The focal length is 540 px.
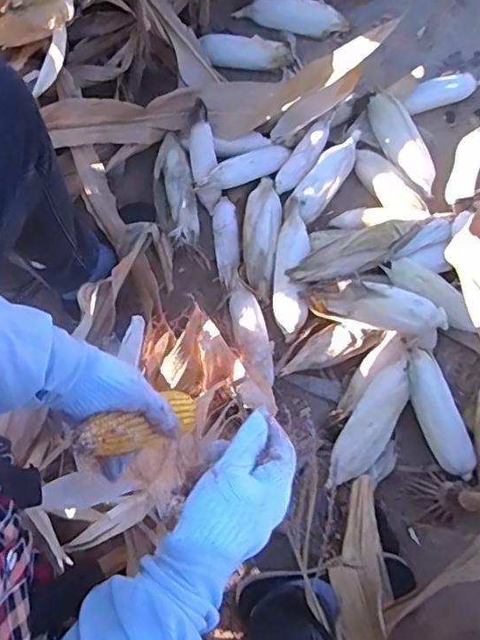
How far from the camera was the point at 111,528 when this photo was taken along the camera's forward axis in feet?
2.48

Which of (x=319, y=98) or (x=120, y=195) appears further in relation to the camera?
(x=120, y=195)

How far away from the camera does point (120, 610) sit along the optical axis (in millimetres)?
400

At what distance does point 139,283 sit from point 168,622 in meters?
0.55

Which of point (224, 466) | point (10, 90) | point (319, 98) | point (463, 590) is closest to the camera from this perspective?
point (224, 466)

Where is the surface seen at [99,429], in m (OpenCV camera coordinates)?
(-0.136, 0.104, 0.523)

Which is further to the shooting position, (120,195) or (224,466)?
(120,195)

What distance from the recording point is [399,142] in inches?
40.67

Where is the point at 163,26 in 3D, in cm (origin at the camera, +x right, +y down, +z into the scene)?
(-14.1, -54.2, 95.1)

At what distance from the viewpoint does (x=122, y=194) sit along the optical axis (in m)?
1.03

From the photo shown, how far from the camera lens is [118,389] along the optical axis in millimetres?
538

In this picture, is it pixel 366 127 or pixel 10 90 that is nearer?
pixel 10 90

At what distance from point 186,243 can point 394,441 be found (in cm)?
46.7

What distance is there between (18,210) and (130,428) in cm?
25.5

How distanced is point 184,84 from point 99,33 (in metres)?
0.19

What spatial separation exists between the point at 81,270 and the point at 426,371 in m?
0.56

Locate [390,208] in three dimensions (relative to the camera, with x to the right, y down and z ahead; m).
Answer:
(0.265, -0.203, 0.994)

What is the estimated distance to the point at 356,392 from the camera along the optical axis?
36.07 inches

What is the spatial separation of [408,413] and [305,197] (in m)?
0.40

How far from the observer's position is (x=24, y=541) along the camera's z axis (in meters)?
0.35

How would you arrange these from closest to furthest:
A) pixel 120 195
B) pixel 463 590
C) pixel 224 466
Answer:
pixel 224 466 < pixel 463 590 < pixel 120 195

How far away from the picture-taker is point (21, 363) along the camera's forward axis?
0.45 meters

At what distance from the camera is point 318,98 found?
93.3cm
